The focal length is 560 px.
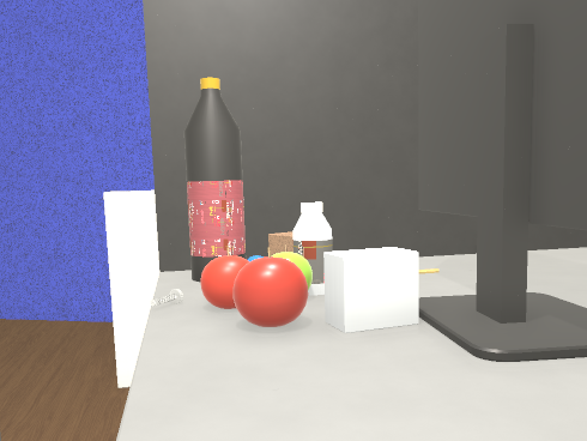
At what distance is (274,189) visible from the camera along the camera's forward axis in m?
1.247

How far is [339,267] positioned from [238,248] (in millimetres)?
355

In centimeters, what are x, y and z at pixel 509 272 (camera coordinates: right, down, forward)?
(20.2, 4.9, 51.8)

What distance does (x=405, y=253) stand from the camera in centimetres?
55.6

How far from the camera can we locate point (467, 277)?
0.835 metres

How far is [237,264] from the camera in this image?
64.8 cm

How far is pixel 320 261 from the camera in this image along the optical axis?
2.404ft

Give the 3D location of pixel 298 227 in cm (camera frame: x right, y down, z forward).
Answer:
(0.7, 1.0, 74.1)

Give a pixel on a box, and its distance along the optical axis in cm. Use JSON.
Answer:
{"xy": [370, 289], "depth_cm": 54.5}

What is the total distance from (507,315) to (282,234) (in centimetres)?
43.0

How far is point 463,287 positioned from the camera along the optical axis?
0.760m

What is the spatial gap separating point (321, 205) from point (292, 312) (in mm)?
227

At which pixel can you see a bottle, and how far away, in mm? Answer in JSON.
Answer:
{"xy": [313, 242], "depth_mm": 730}

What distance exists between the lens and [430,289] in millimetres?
750

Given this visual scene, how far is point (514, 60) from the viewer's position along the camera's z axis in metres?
0.506
